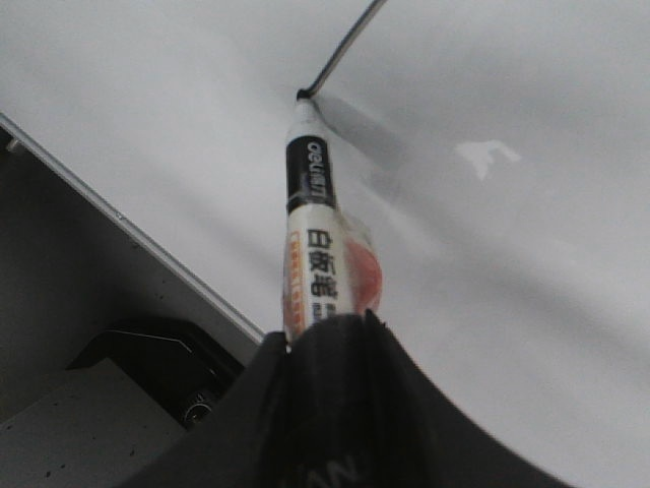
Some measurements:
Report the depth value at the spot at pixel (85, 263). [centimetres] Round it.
111

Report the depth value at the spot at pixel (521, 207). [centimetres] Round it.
16

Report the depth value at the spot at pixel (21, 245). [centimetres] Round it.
112

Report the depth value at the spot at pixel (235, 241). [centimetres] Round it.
28

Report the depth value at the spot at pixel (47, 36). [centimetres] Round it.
27

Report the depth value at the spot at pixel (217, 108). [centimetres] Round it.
22

